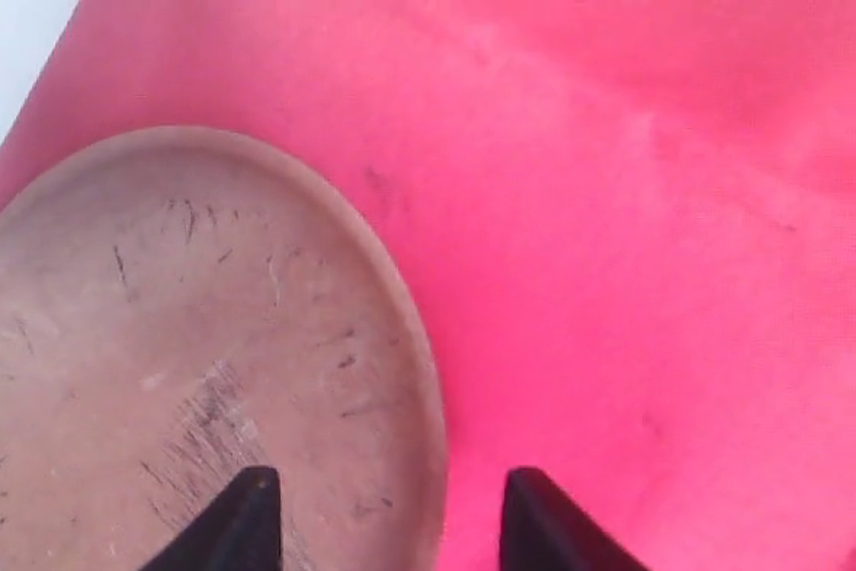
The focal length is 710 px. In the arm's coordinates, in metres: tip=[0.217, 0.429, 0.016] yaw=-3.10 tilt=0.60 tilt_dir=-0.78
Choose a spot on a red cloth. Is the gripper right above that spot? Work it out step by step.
Red cloth: pixel (605, 189)
Going straight down, the gripper lands at: (423, 495)
Error right in the picture ≈ 0.032 m
Error up in the picture ≈ 0.059 m
Picture right, in the arm's axes = (cos(yaw), sin(yaw)) = (cos(-3.10), sin(-3.10)) = (-0.999, -0.042)
Picture up, in the arm's axes = (-sin(yaw), cos(yaw)) = (0.042, -0.999)
Move = error right * picture right + error up * picture up = 0.032 * (-0.999, -0.042) + 0.059 * (0.042, -0.999) = (-0.029, -0.060) m
Goal = tip + move = (0.217, 0.429) + (-0.029, -0.060) = (0.188, 0.369) m
Length of the move = sqrt((-0.029)^2 + (-0.060)^2) = 0.067 m
Lined up (within 0.02 m)? 0.067 >= 0.02, so no
